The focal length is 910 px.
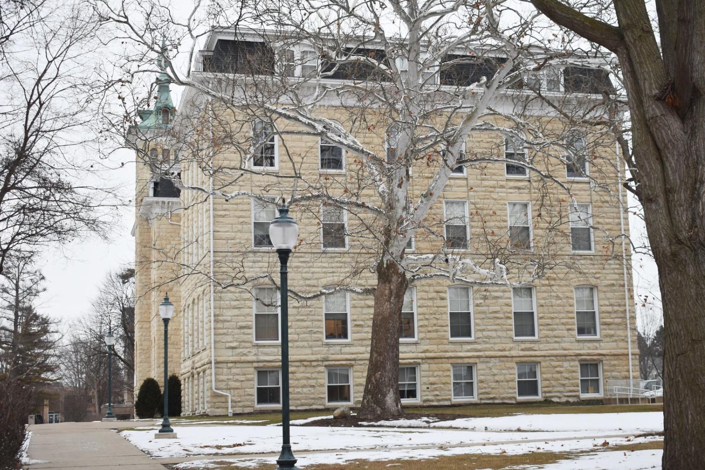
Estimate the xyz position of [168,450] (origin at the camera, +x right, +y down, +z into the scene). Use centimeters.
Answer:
(-342, 399, 1712)

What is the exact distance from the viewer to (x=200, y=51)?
24496mm

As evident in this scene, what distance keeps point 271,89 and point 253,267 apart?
12712mm

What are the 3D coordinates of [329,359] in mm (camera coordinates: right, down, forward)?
(-876, 4753, 34852)

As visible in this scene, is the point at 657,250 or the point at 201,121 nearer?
the point at 657,250

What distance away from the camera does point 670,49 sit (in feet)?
30.7

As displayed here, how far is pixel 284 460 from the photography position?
10.8 m

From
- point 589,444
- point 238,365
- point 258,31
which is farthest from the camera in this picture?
point 238,365

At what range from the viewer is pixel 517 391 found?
36.6 metres

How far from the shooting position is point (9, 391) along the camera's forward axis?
1175 cm

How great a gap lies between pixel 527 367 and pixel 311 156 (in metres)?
12.2

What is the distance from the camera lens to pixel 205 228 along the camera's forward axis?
3551 cm

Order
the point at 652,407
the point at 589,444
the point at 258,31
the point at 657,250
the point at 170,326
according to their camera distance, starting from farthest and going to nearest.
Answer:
the point at 170,326
the point at 652,407
the point at 258,31
the point at 589,444
the point at 657,250

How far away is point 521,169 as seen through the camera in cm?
3777

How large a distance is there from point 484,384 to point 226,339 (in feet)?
33.8

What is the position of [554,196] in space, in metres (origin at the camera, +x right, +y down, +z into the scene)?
(8.23, -1.57, 37.05)

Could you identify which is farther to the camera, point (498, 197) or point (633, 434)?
point (498, 197)

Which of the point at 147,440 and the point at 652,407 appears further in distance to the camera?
the point at 652,407

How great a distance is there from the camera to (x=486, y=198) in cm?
3711

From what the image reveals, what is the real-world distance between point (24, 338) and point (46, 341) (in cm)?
176

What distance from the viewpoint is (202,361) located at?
118 feet

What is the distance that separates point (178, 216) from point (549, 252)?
28582 millimetres

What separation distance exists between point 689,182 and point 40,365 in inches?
1694
